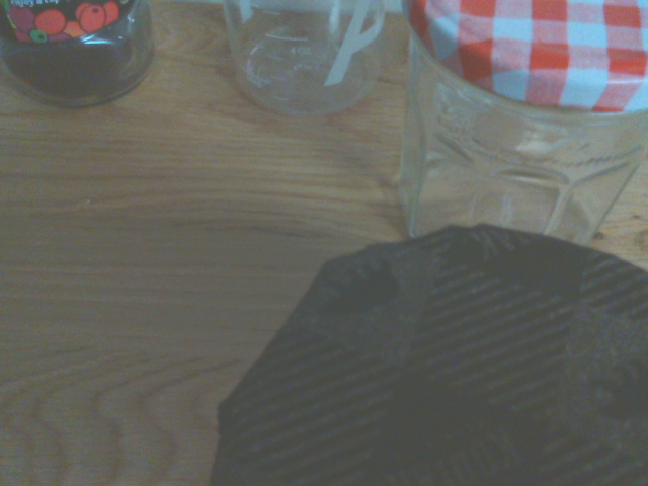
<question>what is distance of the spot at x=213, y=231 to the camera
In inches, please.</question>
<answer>about 10.3 inches</answer>
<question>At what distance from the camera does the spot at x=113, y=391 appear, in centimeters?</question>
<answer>about 22.3 centimeters</answer>
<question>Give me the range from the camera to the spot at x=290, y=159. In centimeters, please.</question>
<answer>about 28.4 centimeters</answer>
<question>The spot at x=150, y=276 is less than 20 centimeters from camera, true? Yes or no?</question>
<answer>no</answer>
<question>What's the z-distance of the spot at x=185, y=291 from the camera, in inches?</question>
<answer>about 9.7 inches</answer>
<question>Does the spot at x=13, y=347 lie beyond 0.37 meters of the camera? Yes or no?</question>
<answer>no</answer>
